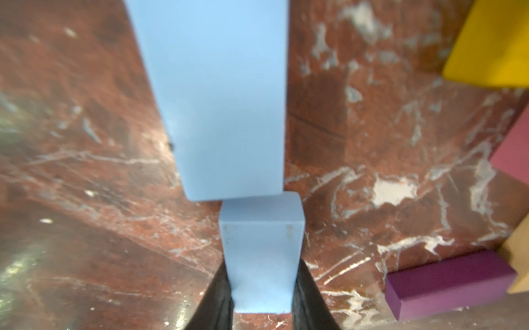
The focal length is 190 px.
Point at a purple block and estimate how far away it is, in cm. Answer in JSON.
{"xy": [471, 280], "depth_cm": 9.9}
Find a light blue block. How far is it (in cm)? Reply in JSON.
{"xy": [213, 45], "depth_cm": 3.6}
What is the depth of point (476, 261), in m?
0.104
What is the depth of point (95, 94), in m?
0.052
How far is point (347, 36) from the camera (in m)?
0.049
